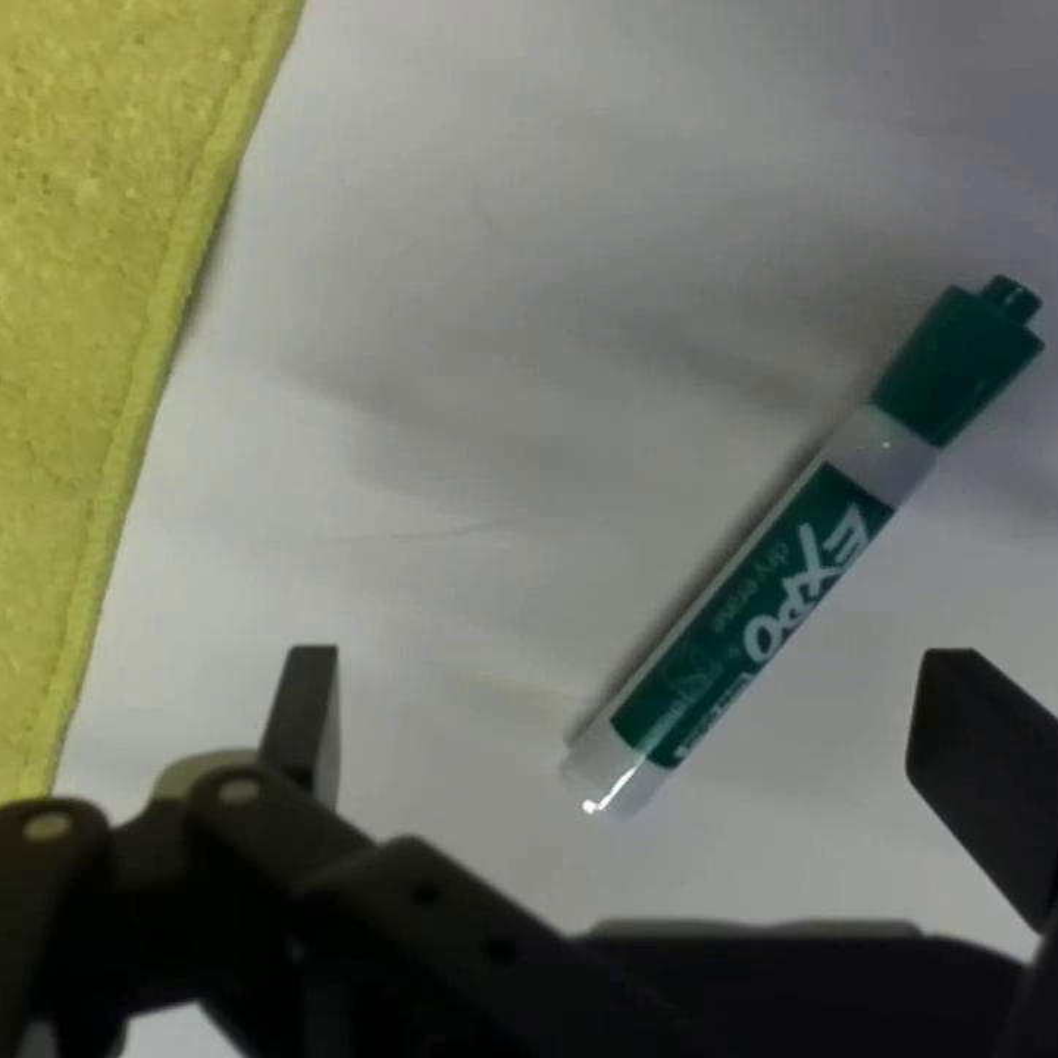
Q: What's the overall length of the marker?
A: I make the marker about 0.126 m.
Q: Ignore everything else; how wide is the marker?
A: Best guess: 0.018 m.
